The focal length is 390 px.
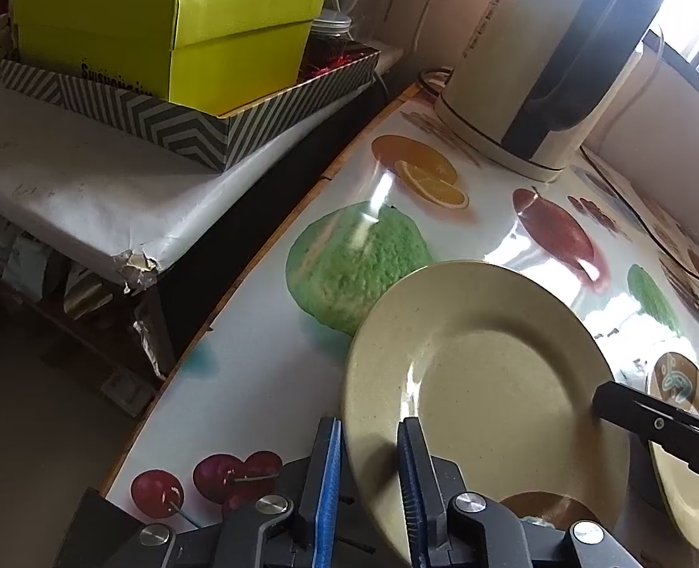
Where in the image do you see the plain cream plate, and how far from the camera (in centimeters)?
(487, 388), 14.9 centimeters

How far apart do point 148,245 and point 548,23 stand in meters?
0.306

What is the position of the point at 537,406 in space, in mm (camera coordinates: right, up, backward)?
(83, -52, -150)

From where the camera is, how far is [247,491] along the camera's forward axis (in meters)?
0.115

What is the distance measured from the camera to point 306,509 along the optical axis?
7.0cm

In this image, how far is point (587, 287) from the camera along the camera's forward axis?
0.240 metres

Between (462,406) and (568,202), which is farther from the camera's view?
(568,202)

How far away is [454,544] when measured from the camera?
0.062 metres

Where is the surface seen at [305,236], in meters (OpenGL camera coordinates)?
(-0.022, 0.024, -0.192)

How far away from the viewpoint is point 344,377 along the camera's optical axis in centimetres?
12.4

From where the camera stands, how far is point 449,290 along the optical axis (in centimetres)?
16.2

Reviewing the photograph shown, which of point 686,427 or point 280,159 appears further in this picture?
point 280,159

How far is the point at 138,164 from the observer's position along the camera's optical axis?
0.656ft

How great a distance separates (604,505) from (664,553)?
0.093m

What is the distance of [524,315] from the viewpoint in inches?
6.63

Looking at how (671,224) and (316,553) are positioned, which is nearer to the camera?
(316,553)

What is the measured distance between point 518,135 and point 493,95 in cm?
4.0

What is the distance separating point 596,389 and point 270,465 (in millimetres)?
151
